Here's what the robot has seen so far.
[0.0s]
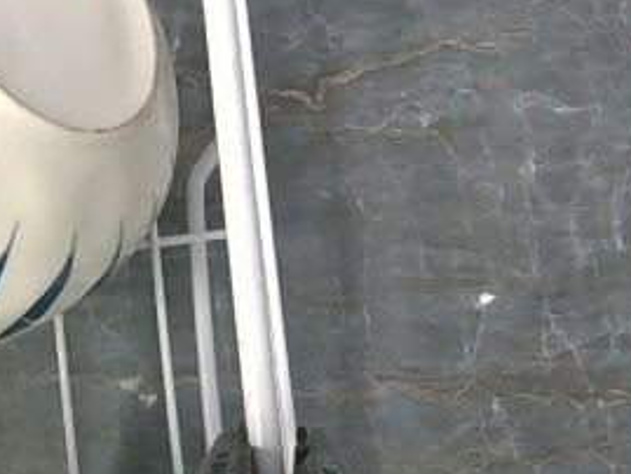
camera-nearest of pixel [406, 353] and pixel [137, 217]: pixel [137, 217]
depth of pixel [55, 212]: 17 centimetres
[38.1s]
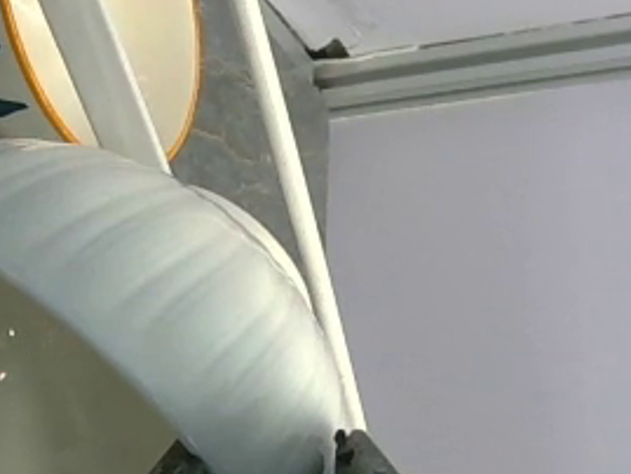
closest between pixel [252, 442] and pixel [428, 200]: pixel [252, 442]
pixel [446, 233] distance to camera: 63 centimetres
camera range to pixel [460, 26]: 62 centimetres
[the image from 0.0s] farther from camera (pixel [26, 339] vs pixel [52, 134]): pixel [26, 339]
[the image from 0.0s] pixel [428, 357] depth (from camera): 28 centimetres
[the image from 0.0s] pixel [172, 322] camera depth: 28 centimetres
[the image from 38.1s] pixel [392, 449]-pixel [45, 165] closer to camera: pixel [45, 165]
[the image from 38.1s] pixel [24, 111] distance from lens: 26 centimetres
